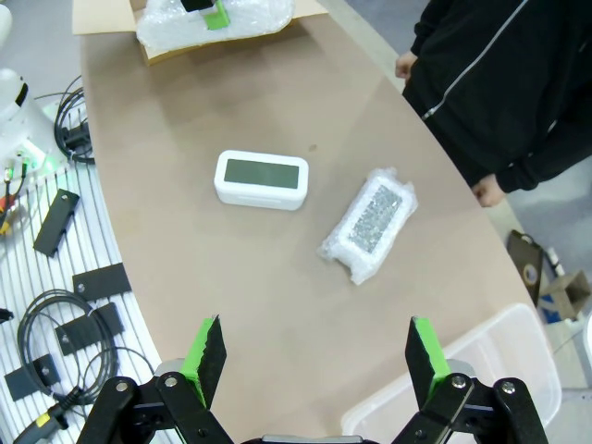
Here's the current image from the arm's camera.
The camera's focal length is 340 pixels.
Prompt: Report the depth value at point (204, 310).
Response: 0.453 meters

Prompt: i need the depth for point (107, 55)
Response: 0.601 meters

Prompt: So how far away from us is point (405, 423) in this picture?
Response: 0.431 meters

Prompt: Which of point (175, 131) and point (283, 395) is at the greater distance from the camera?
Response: point (175, 131)

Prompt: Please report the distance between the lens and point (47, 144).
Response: 0.623 meters

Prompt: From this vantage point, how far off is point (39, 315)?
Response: 0.537 meters

